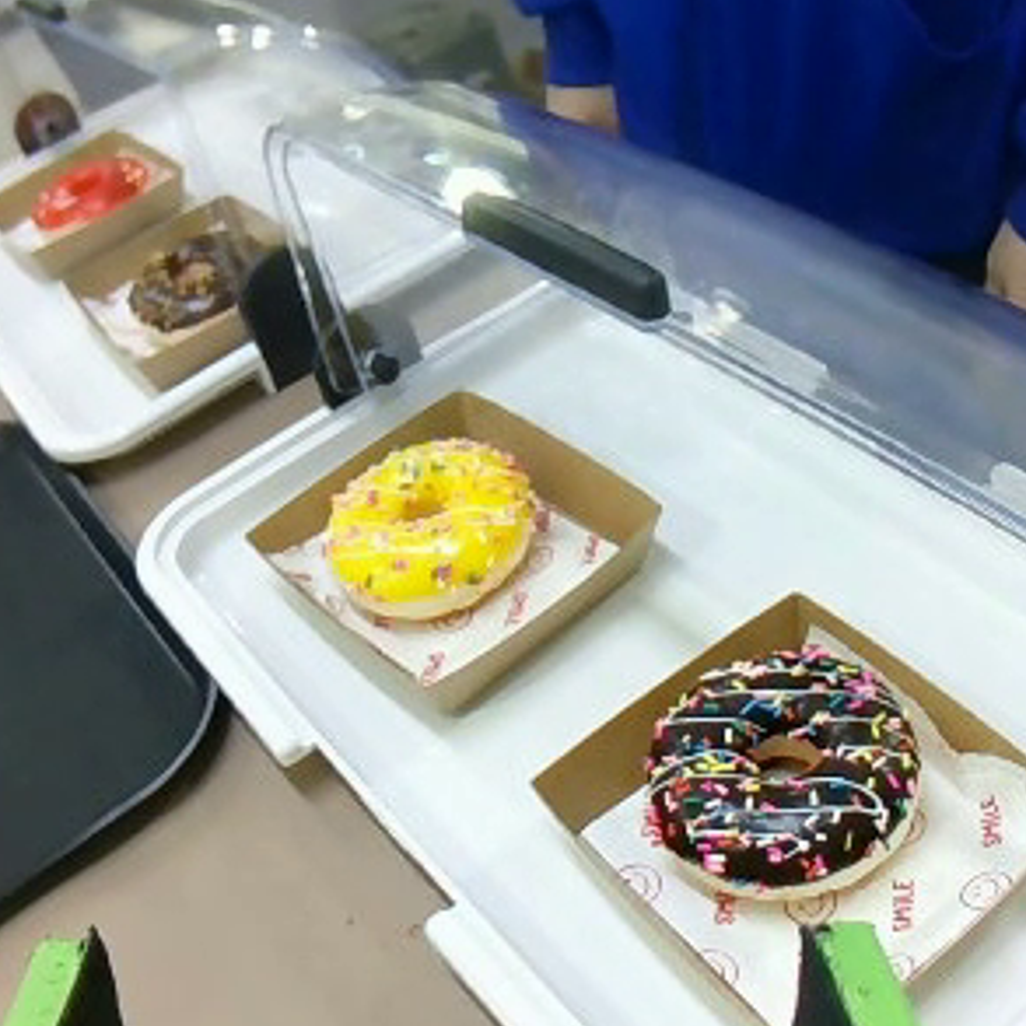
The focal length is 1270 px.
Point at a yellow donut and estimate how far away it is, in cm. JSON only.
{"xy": [432, 530], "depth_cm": 54.1}
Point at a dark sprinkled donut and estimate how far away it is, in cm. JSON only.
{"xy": [782, 768], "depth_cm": 42.2}
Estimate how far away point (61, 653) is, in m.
0.587
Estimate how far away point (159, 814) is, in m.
0.506
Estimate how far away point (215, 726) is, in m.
0.531
